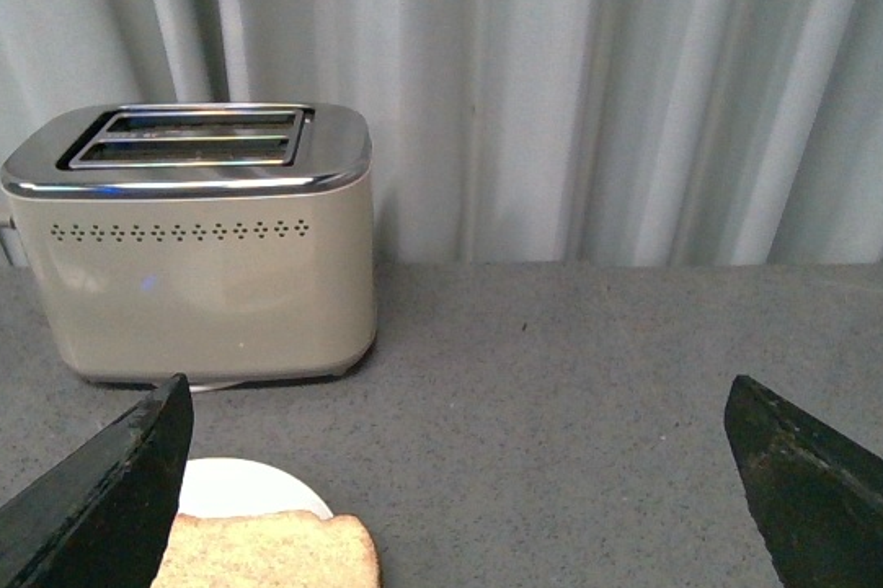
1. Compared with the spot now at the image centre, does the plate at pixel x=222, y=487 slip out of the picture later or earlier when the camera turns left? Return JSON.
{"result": "later"}
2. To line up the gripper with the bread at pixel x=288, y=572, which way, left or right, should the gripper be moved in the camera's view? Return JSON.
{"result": "left"}
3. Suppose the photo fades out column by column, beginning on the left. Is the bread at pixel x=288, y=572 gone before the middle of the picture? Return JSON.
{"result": "yes"}
